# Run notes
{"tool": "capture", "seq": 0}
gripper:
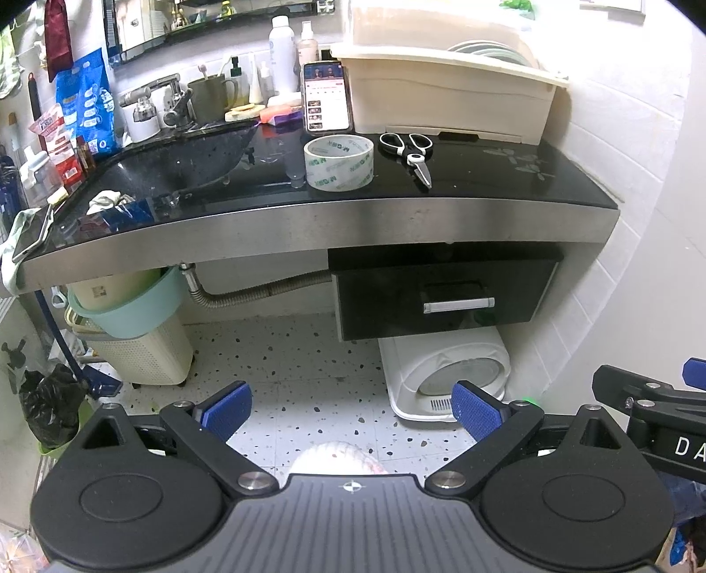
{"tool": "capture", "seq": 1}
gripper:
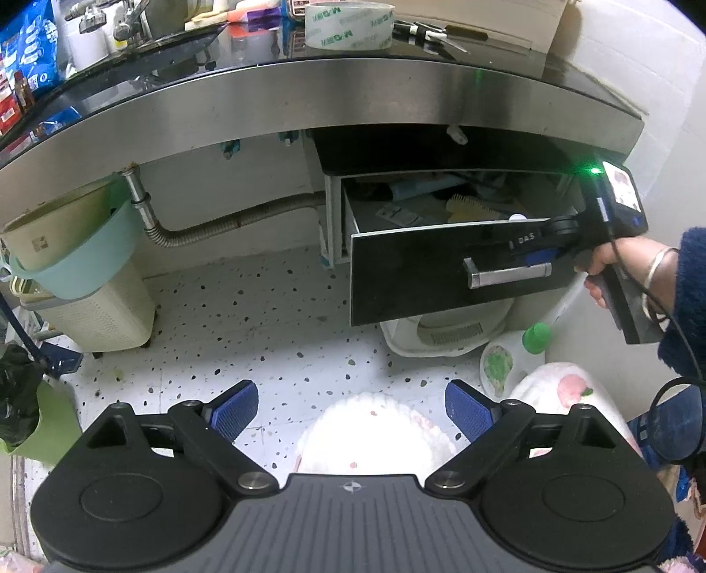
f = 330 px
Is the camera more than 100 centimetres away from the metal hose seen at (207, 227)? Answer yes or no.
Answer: No
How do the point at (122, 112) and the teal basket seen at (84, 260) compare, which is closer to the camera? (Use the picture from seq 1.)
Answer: The point at (122, 112)
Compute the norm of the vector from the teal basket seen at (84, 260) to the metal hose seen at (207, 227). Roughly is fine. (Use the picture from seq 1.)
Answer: ~29 centimetres
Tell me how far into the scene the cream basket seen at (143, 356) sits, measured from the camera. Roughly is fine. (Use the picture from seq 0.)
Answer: ~83 centimetres
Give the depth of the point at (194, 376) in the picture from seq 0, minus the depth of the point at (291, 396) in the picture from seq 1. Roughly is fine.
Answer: 24 centimetres
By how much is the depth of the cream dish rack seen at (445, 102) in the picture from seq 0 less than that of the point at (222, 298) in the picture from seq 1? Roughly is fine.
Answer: 52 centimetres
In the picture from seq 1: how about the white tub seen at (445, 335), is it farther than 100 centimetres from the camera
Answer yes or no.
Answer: No
